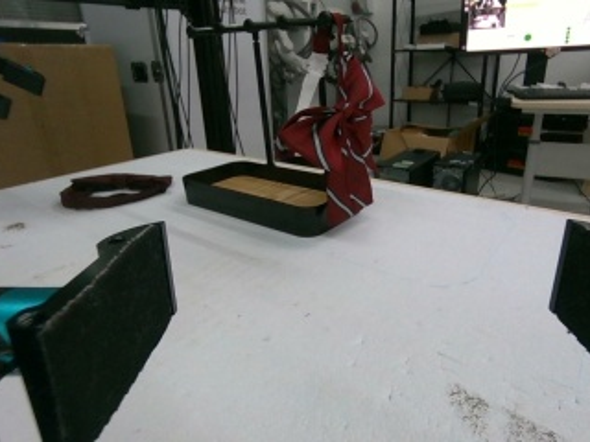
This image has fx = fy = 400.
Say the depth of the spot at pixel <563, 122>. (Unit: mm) 2235mm
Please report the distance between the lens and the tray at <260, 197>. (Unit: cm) 38.9cm
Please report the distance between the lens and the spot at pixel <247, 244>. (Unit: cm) 36.5cm
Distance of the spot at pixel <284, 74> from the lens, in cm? 294.8cm
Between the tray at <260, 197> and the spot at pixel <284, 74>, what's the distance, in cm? 276.8cm
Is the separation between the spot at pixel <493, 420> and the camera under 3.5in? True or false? False
